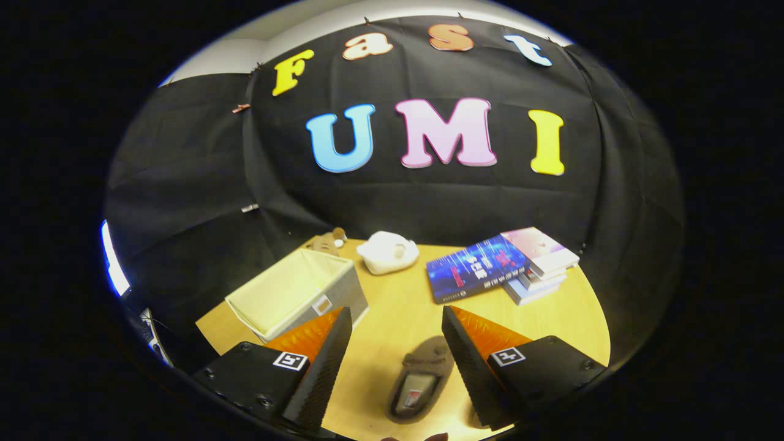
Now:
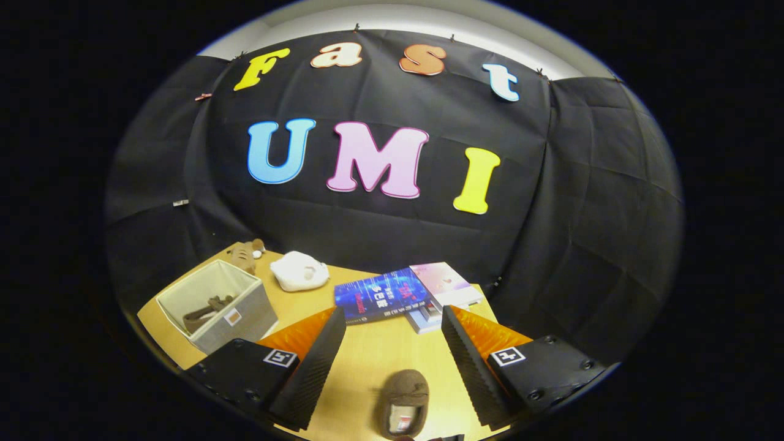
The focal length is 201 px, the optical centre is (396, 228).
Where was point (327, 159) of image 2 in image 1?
[396, 138]
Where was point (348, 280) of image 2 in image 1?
[439, 255]
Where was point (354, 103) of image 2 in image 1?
[407, 83]
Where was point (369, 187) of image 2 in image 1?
[445, 159]
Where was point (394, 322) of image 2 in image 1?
[493, 294]
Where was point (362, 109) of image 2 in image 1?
[416, 87]
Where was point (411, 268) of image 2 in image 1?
[503, 235]
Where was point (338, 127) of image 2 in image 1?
[399, 107]
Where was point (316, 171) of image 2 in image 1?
[387, 152]
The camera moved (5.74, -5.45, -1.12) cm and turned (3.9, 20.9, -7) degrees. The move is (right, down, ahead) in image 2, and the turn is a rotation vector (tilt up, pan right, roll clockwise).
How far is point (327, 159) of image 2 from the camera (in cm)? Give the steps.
Match in image 1: (396, 138)
Lens distortion: too large to triangulate
Estimated depth ~ 69.0 cm
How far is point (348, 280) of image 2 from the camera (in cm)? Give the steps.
Match in image 1: (439, 255)
Lens distortion: too large to triangulate
Estimated depth ~ 69.5 cm
